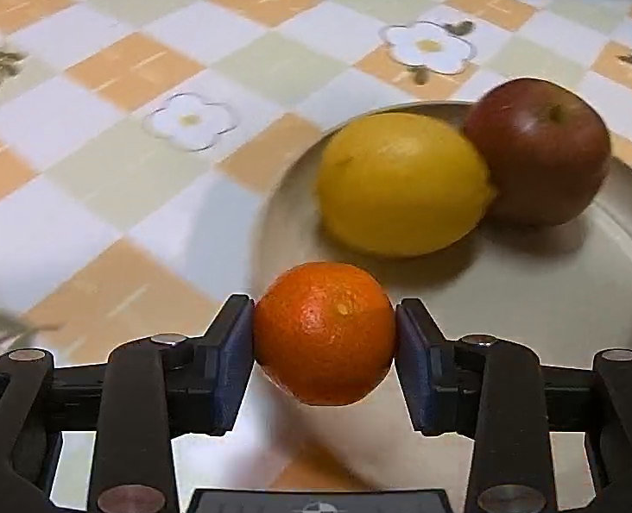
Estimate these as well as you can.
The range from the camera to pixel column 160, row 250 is 26 cm.
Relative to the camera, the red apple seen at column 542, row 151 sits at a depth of 24 cm.
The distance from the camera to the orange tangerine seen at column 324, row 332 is 14 cm.
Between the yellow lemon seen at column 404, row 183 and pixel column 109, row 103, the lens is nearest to the yellow lemon seen at column 404, row 183.
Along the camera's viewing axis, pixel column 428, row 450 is 21 cm out.
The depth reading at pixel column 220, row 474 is 20 cm.
